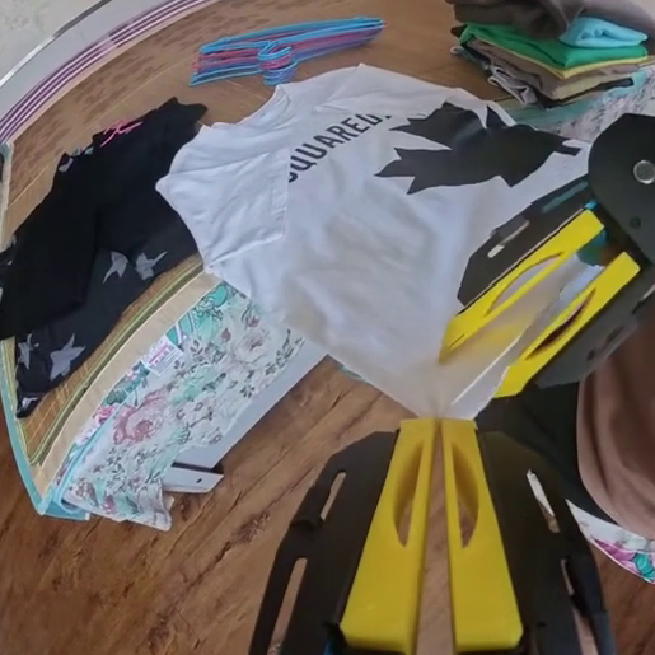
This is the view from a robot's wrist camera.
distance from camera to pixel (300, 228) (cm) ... 56
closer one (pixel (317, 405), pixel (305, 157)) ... pixel (305, 157)
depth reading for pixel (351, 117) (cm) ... 68
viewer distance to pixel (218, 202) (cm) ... 61
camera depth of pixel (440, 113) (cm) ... 65
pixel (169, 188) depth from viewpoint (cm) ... 64
